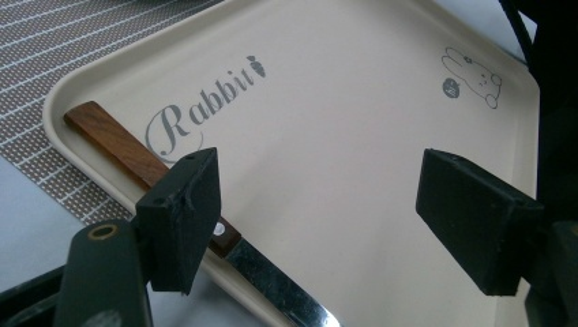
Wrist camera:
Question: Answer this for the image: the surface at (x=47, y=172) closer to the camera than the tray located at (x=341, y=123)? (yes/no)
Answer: yes

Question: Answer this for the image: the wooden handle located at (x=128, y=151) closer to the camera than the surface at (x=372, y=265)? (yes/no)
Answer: yes

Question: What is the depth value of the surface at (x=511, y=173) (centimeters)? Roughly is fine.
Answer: 25 centimeters

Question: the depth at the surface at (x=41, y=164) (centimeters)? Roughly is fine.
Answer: 13 centimeters

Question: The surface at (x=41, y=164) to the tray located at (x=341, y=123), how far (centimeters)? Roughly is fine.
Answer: 17 centimeters

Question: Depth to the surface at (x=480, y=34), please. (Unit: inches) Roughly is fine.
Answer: 13 inches

